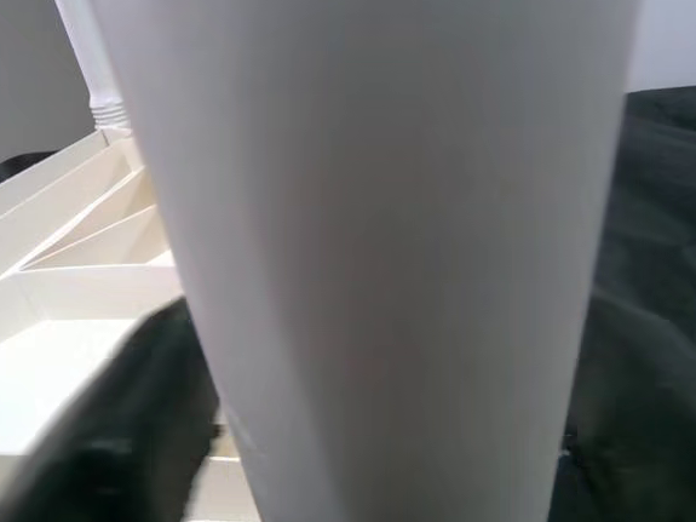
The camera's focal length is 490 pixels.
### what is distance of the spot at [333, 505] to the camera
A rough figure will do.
0.06 m

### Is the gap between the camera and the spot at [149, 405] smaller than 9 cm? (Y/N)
Y

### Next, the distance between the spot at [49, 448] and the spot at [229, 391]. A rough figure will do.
0.02 m

